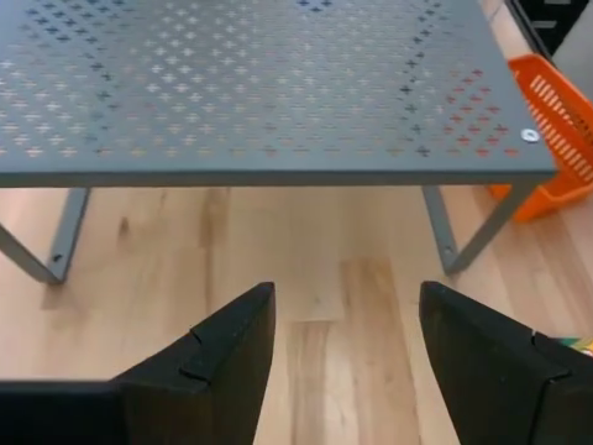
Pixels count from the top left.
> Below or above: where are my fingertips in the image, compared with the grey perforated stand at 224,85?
Below
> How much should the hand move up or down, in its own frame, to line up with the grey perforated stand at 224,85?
5.3 cm up
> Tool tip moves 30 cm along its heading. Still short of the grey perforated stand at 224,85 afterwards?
No
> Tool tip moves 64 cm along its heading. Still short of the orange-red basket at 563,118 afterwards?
No
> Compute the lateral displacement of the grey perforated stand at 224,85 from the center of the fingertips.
6.0 cm to the left
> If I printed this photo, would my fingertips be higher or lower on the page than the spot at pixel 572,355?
Higher
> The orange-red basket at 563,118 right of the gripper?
Yes
